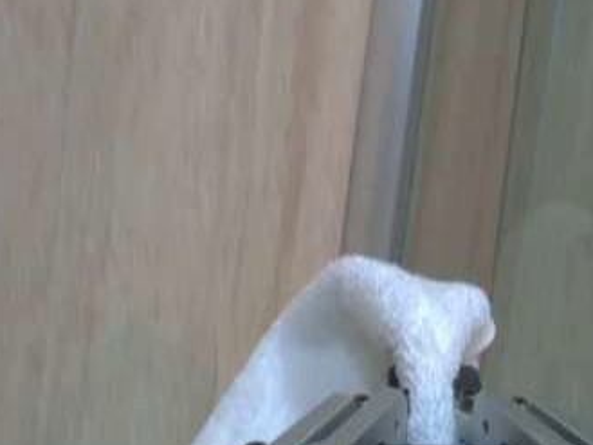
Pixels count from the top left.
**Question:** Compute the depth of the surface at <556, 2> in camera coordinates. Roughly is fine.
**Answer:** 17in

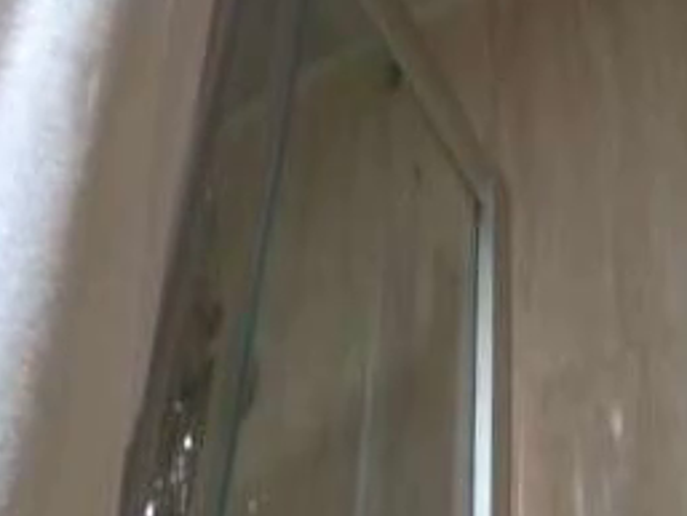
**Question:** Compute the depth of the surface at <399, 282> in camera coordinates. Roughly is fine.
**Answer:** 38in

